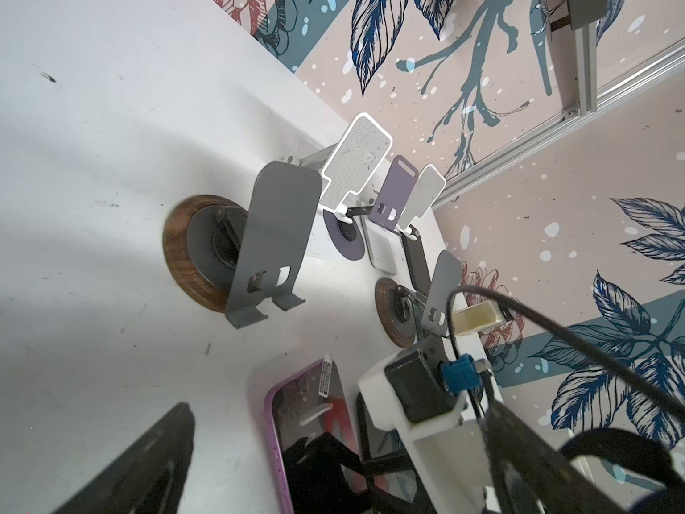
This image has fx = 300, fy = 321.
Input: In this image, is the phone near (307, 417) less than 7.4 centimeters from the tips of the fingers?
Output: no
